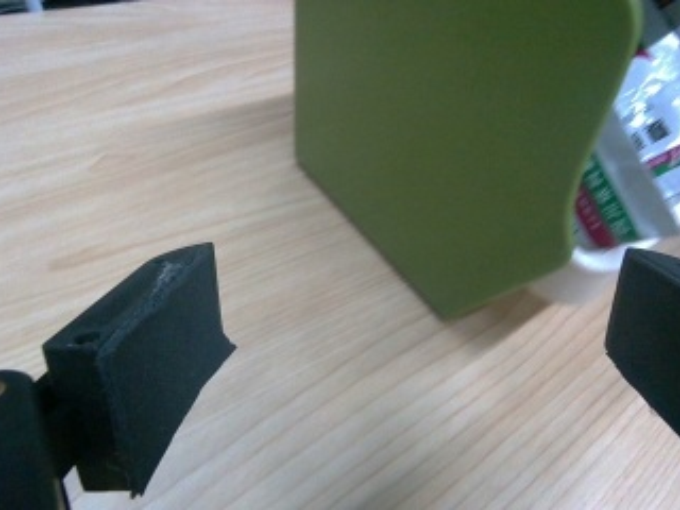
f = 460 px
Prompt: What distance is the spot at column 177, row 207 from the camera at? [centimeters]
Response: It's roughly 21.7 cm from the lens.

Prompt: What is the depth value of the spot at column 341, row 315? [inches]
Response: About 7.2 in from the camera.

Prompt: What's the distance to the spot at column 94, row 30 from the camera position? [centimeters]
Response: It's 32.8 cm away.

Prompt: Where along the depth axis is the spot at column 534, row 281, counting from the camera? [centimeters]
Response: 13.5 cm, roughly.

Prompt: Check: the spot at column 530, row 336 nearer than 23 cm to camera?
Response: yes

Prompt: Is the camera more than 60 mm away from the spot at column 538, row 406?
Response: yes

